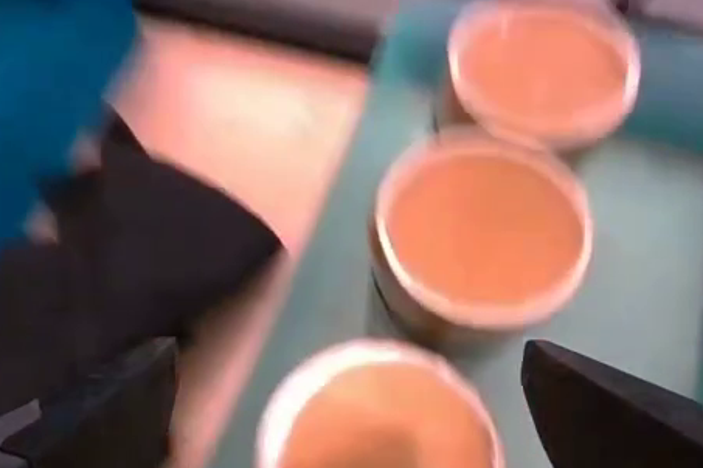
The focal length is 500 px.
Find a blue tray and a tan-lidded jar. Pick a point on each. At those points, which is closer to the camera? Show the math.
Blue tray: pixel (680, 313), depth: about 22.6 cm
Tan-lidded jar: pixel (480, 228), depth: about 13.4 cm
Depths: 13.4 < 22.6
Closer: tan-lidded jar
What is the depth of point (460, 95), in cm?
15.0
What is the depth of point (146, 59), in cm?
31.9
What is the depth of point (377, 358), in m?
0.123
